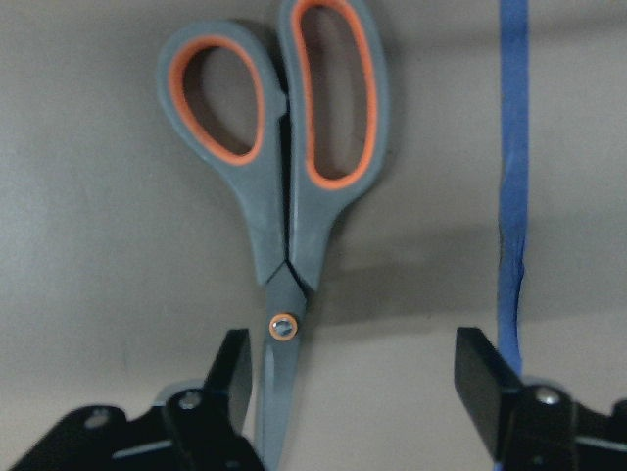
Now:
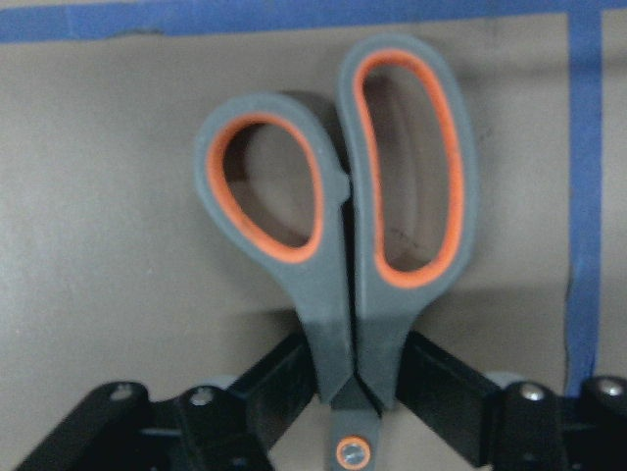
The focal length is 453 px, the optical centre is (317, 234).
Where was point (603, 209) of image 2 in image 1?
[532, 112]
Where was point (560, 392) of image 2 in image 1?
[497, 269]
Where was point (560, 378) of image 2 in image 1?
[497, 257]
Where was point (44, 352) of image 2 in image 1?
[67, 247]
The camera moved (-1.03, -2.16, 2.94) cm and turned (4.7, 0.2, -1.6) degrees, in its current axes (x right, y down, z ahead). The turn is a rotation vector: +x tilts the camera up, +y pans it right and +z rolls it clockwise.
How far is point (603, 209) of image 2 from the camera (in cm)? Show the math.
Same point in image 1: (532, 112)
Lens distortion: small
Corrected for the turn = (532, 112) rotated by (-4.7, -0.2, 1.6) degrees = (529, 157)
Disparity in x = 529 - 603 = -74 px
Pixels from centre = 529 - 317 = 212 px
Depth = (focal length * move right - pixels from centre * move ahead) / disparity = (453 * (-1.03) - 212 * 2.94) / (-74) = (-466.59 - 623.28) / (-74) = -1089.87 / (-74) = 14.7 cm
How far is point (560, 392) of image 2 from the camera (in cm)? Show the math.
Same point in image 1: (497, 269)
Lens distortion: small
Corrected for the turn = (497, 269) rotated by (-4.7, -0.2, 1.6) degrees = (495, 312)
Disparity in y = 312 - 392 = -80 px
Pixels from centre = 312 - 234 = 78 px
Depth = (focal length * move down - pixels from centre * move ahead) / disparity = (453 * (-2.16) - 78 * 2.94) / (-80) = (-978.48 - 229.32) / (-80) = -1207.8 / (-80) = 15.1 cm
